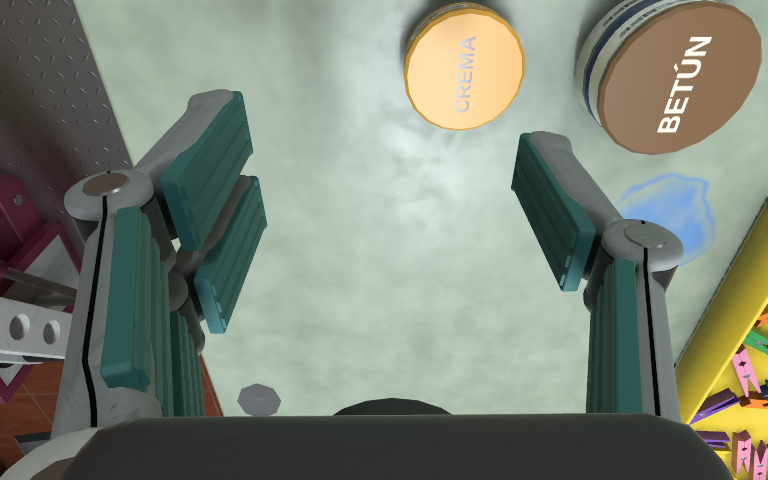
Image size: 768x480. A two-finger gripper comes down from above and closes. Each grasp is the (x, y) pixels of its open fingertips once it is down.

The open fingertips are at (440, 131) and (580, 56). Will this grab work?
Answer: No

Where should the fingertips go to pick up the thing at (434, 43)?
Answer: [[390, 100], [534, 24]]

